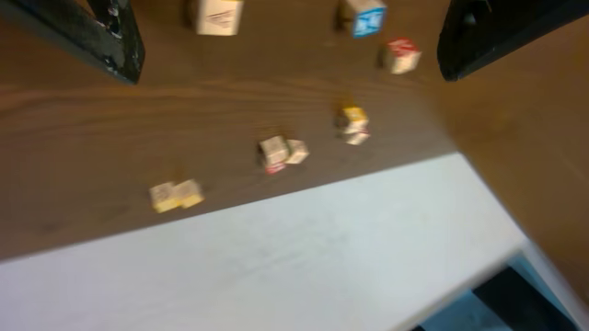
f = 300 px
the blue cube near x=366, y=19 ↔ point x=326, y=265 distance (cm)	48.3
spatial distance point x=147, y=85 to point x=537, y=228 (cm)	110.0
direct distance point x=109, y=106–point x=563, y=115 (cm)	107.4
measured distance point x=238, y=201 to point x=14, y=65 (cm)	42.2
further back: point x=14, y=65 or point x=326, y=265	point x=326, y=265
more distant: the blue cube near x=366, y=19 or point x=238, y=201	point x=238, y=201
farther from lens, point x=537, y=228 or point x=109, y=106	point x=537, y=228
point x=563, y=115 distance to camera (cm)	82.5
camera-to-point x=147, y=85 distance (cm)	29.4
